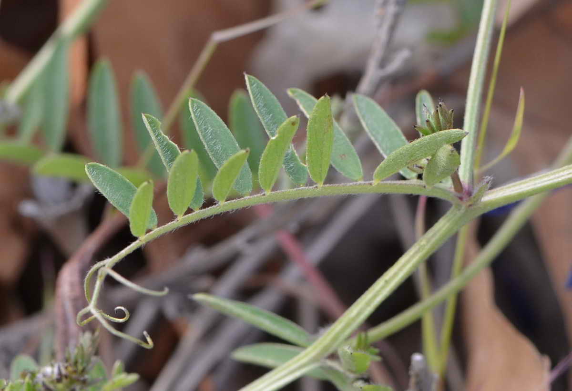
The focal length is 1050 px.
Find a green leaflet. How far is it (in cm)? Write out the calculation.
Pixel: (258, 318)
Endpoints: (195, 294), (311, 340)
Apparent size = √((311 - 195)² + (340 - 294)²) = 125 px
Actual size ≈ 2.0 cm
Depth = focal length · actual size / apparent size = 1050 · 2.0 / 125 = 16.8 cm
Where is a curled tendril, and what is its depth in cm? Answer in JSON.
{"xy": [134, 285], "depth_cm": 14.8}
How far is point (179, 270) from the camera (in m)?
0.244
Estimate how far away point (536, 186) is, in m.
0.144
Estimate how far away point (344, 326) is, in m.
0.153
